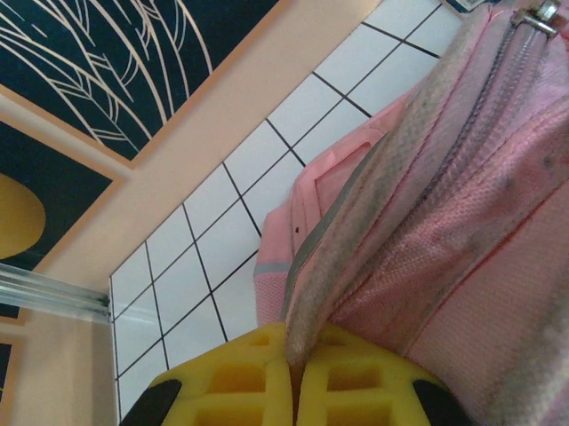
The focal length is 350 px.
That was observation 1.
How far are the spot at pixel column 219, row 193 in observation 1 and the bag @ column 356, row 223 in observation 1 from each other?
About 48.1 centimeters.

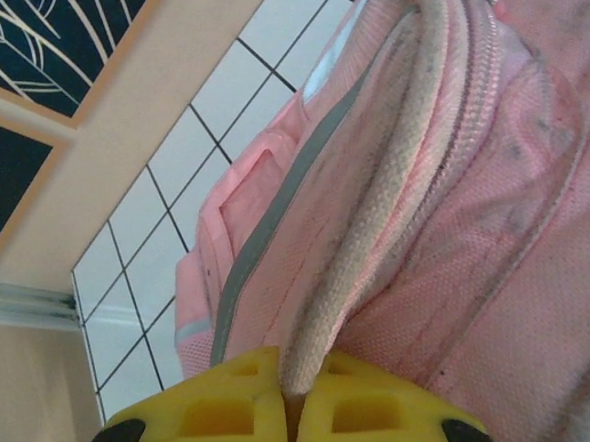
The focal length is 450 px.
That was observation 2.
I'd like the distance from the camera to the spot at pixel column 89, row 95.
About 49.4 centimeters.

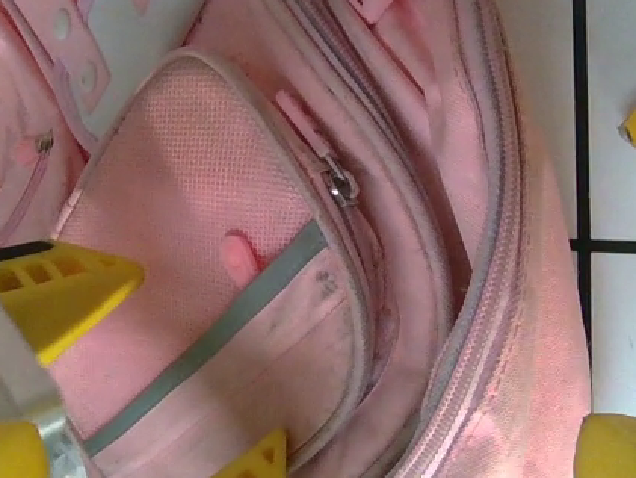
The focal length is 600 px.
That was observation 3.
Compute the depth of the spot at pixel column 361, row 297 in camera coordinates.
About 18.2 centimeters.

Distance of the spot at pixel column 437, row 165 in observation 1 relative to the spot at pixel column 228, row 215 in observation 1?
About 43.6 centimeters.

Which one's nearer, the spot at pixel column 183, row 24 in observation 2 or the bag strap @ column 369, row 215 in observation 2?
The bag strap @ column 369, row 215 in observation 2.

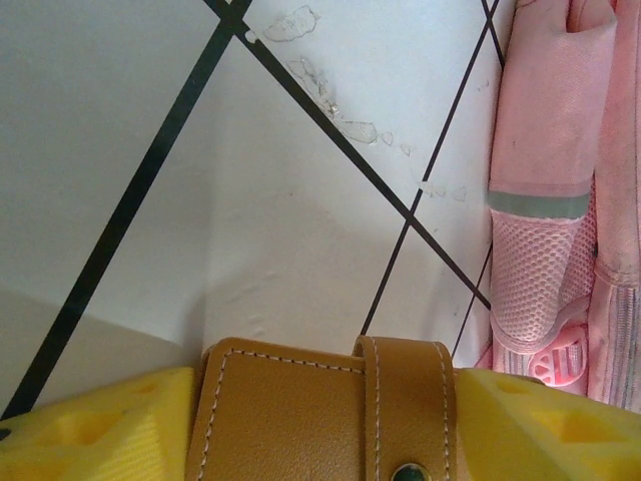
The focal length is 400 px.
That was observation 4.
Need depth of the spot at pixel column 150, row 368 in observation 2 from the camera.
About 46.6 centimeters.

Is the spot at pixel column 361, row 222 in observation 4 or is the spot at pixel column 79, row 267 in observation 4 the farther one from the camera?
The spot at pixel column 361, row 222 in observation 4.

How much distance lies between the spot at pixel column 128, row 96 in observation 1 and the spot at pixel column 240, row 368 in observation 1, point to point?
About 47.5 centimeters.

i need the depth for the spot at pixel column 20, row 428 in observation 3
About 8.6 centimeters.

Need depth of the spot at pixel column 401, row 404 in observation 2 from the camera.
About 7.0 centimeters.

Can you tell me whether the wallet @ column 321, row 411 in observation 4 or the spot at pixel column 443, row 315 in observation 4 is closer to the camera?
The wallet @ column 321, row 411 in observation 4.

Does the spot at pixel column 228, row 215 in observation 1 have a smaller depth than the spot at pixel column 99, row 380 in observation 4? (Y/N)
N.

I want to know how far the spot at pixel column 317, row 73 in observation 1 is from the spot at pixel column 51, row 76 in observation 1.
About 35.0 centimeters.

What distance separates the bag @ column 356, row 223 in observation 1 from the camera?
About 7.9 centimeters.

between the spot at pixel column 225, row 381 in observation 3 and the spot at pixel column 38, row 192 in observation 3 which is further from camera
The spot at pixel column 38, row 192 in observation 3.

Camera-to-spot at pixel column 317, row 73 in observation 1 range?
About 52.6 centimeters.

